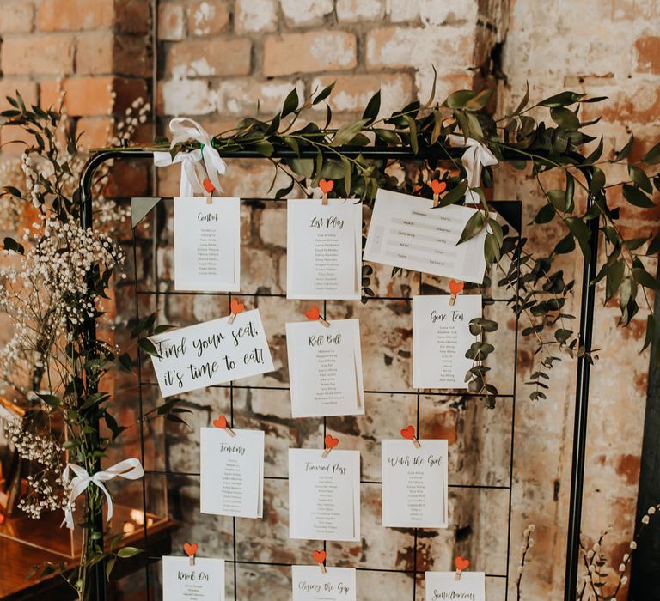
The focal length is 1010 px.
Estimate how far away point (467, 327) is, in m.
1.520
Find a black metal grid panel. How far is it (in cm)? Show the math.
Pixel: (324, 421)
Edges: (138, 394), (513, 459)
Size in pixels = √((513 - 138)² + (459 - 394)²) = 381 px
Actual size ≈ 62.3 cm
Depth = focal length · actual size / size in pixels = 1010 · 62.3 / 381 = 165.2 cm
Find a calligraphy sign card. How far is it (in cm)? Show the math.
Pixel: (210, 354)
Edges: (154, 368), (265, 339)
Size in pixels = √((265 - 154)² + (368 - 339)²) = 115 px
Actual size ≈ 17.9 cm
Depth = focal length · actual size / size in pixels = 1010 · 17.9 / 115 = 157.2 cm
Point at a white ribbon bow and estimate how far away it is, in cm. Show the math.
Pixel: (97, 479)
Edges: (66, 501), (139, 461)
Size in pixels = √((139 - 66)² + (501 - 461)²) = 83 px
Actual size ≈ 12.9 cm
Depth = focal length · actual size / size in pixels = 1010 · 12.9 / 83 = 157.0 cm
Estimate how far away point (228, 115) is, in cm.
177.2
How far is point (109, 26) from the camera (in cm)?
174.9
